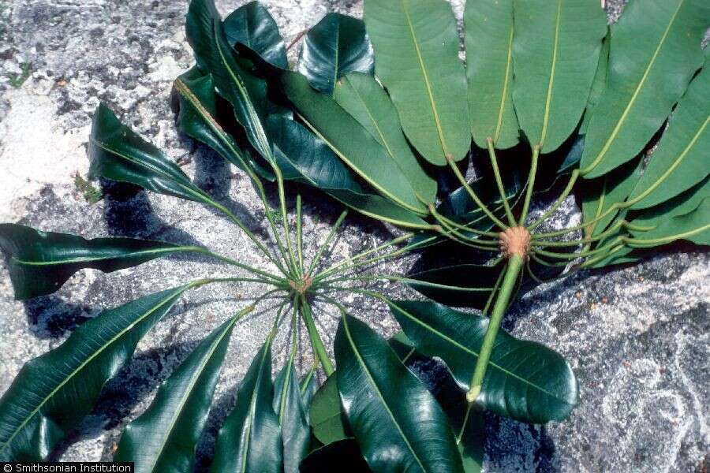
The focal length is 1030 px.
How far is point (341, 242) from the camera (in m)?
0.958
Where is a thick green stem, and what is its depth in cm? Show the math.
Position in the image: (495, 323)
Opposite edges: (469, 402), (517, 254)
Size in pixels = sqrt((517 - 469)**2 + (402 - 254)**2) = 156 px
Real size ~ 12.6 cm
Depth = focal length * real size / size in pixels = 1030 * 12.6 / 156 = 83.2 cm
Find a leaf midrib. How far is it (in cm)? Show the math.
Position in the image: (476, 354)
Opposite edges: (388, 302), (571, 404)
Size in pixels = sqrt((571 - 388)**2 + (404 - 302)**2) = 210 px
Real size ~ 17.3 cm
Depth = focal length * real size / size in pixels = 1030 * 17.3 / 210 = 84.9 cm
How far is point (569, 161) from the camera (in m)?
0.923
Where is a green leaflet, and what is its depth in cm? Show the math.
Position in the image: (509, 363)
Opposite edges: (389, 303), (572, 407)
Size in pixels = sqrt((572 - 389)**2 + (407 - 303)**2) = 210 px
Real size ~ 16.6 cm
Depth = focal length * real size / size in pixels = 1030 * 16.6 / 210 = 81.4 cm
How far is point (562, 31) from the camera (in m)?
0.895
